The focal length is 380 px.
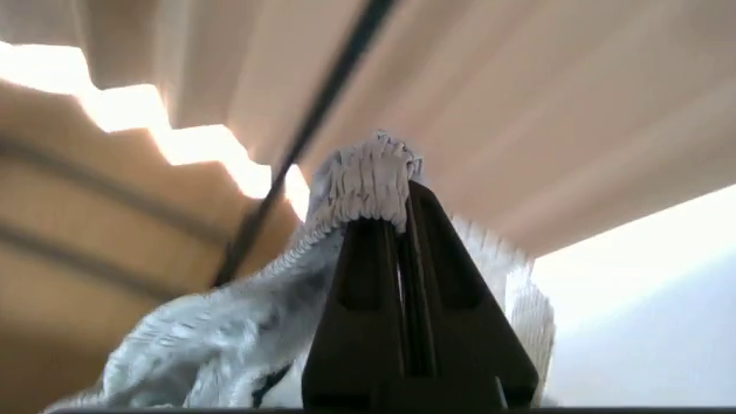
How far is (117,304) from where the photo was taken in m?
0.691

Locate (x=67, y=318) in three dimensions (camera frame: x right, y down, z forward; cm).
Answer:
(-52.6, 19.6, 65.1)

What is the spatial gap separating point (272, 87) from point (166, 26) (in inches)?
8.17

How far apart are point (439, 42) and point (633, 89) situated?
0.308 m

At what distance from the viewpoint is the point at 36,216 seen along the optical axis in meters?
0.686

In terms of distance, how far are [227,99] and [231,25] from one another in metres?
0.185

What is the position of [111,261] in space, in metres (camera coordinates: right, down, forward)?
(-0.490, 0.104, 0.715)

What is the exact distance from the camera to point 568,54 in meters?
0.559

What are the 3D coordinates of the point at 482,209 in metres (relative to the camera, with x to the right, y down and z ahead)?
(0.271, 0.007, 0.892)

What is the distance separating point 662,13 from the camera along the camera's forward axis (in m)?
0.489

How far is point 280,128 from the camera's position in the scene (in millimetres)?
822

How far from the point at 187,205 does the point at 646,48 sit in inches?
34.35

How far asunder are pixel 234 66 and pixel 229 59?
1.6cm

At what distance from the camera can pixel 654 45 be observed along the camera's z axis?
0.521 meters

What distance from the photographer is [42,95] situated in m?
0.775

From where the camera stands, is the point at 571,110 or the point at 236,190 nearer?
the point at 571,110

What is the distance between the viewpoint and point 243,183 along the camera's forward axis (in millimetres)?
910

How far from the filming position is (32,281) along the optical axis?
0.649 metres

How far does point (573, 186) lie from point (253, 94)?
67.9 cm

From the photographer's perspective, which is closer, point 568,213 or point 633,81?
point 633,81

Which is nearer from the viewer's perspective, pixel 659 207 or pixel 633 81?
pixel 633 81
